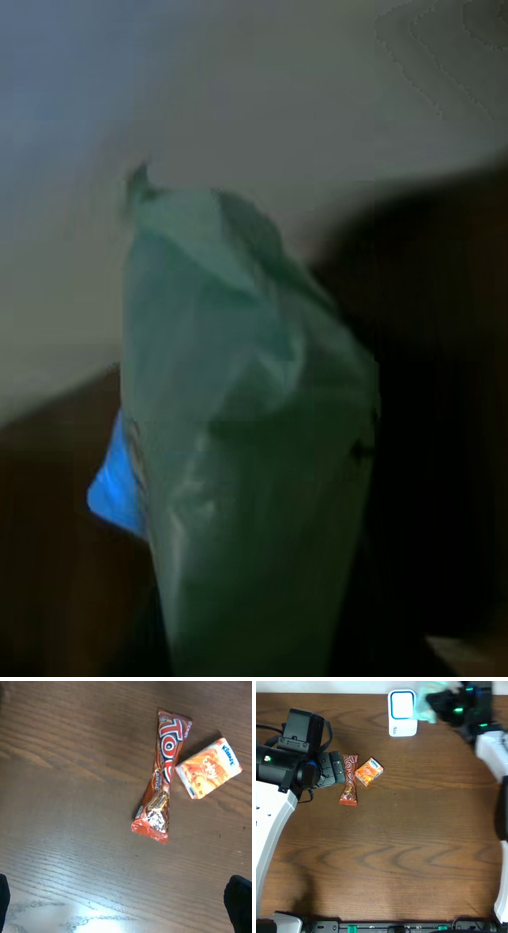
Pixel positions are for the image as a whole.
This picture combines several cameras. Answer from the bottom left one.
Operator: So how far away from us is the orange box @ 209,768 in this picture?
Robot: It's 0.299 meters away.
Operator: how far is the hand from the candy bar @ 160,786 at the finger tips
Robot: About 0.228 meters.
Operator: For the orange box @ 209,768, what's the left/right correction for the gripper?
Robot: 0.123 meters to the right or so.
